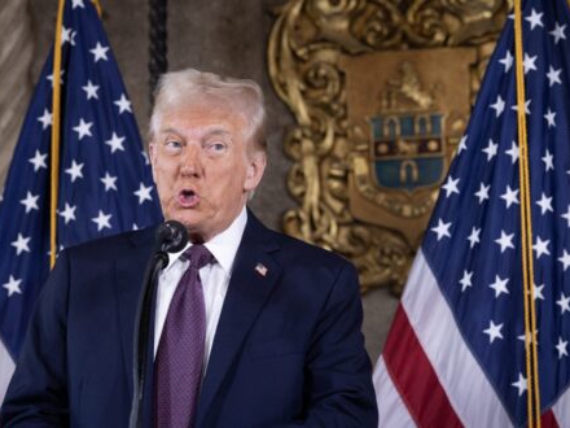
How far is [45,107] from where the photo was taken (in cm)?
743

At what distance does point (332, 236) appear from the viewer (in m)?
8.19

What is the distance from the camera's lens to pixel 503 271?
22.3ft

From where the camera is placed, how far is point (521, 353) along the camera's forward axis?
6663mm

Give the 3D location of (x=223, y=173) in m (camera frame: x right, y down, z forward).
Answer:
(-0.12, -0.08, 4.46)

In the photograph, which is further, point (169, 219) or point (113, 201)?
point (113, 201)

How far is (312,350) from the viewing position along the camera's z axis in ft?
14.5

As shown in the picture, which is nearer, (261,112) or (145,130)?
(261,112)

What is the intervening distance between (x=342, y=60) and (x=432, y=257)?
1.57 m

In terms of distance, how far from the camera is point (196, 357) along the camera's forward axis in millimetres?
4269

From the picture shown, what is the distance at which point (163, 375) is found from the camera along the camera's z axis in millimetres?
4239

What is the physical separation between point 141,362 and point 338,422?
69 cm

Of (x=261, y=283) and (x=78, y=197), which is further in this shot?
(x=78, y=197)

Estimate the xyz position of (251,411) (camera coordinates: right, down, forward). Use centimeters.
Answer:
(-6, 37, 424)

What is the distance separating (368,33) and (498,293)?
5.84 ft

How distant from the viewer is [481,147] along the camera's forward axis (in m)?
7.04

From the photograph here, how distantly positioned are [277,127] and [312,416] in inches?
164

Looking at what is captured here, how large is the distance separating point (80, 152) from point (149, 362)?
3.27 m

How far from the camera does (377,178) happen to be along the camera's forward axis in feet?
26.6

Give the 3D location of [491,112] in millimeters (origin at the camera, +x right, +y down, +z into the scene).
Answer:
(642, -316, 7080)

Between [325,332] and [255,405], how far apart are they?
267 mm
